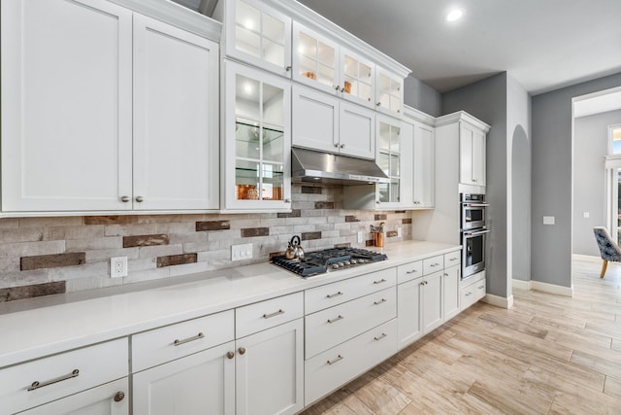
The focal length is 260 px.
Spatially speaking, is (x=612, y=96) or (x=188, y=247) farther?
(x=612, y=96)

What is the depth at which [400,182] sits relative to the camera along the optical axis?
9.37 ft

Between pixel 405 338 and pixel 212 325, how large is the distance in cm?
183

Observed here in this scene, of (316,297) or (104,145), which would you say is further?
(316,297)

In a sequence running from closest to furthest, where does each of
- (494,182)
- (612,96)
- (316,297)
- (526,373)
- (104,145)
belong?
(104,145)
(316,297)
(526,373)
(494,182)
(612,96)

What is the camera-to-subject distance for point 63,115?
3.88ft

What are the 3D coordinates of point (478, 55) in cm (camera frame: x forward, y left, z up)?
(304, -199, 179)

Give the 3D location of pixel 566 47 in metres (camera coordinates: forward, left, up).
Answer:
(2.88, -2.85, 1.78)

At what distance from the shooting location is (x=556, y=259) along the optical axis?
3.99 meters

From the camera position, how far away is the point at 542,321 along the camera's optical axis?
3098 millimetres

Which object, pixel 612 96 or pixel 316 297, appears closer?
pixel 316 297

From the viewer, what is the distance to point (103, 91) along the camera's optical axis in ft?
4.18

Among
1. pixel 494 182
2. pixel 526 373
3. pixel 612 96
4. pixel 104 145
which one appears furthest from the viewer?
pixel 612 96

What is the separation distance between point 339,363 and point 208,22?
2380 millimetres

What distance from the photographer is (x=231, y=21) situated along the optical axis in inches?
62.7

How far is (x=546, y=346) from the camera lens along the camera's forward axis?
8.38 ft

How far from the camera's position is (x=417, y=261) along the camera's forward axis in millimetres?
2467

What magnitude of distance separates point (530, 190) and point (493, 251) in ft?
5.23

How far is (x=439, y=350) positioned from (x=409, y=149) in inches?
83.2

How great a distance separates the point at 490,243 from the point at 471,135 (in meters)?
1.49

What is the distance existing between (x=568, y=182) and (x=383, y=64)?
3581 mm

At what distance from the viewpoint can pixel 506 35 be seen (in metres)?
2.67

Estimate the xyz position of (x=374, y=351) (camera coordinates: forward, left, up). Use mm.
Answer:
(2066, -509, -1150)
